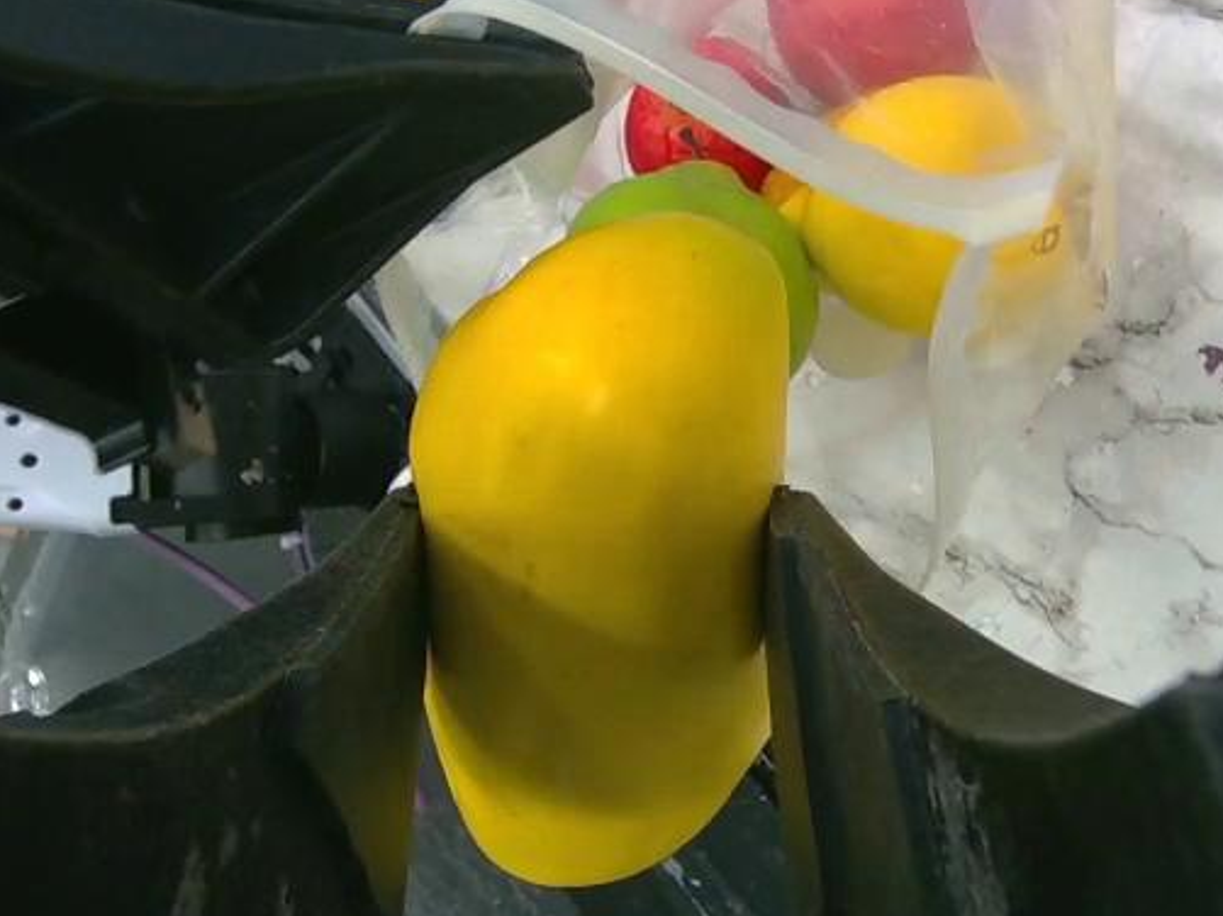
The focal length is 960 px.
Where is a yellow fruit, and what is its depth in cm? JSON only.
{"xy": [595, 439], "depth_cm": 11.7}
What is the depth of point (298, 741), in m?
0.071
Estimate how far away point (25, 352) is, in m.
0.142
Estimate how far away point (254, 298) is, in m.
0.175
